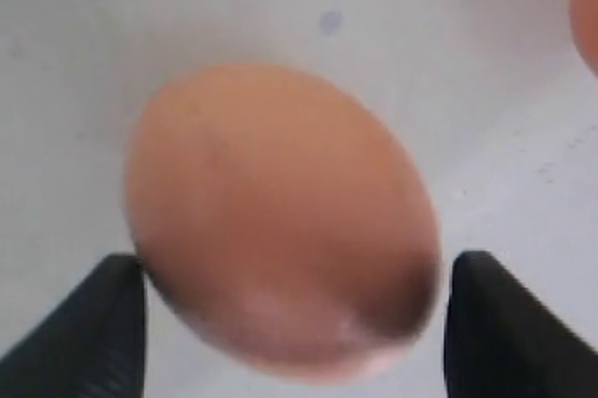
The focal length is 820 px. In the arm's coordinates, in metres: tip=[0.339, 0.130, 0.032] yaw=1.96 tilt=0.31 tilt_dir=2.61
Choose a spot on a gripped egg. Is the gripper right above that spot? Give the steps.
Gripped egg: at (277, 211)
Spot straight below the gripper: (302, 310)
Gap right in the picture ≈ -0.006 m
Gap up in the picture ≈ 0.019 m
Picture right, in the arm's axes = (cos(yaw), sin(yaw)) = (cos(1.96), sin(1.96)) = (-0.379, 0.925)
Picture up, in the arm's axes = (-sin(yaw), cos(yaw)) = (-0.925, -0.379)
Move = gap right × picture right + gap up × picture up = -0.006 × (-0.379, 0.925) + 0.019 × (-0.925, -0.379) = (-0.015, -0.013) m
New position = tip + move = (0.339, 0.130) + (-0.015, -0.013) = (0.324, 0.117) m
Length of the move = √((-0.015)² + (-0.013)²) = 0.01985 m
Lined up (within 0.02 m)? 0.01985 < 0.02, so yes
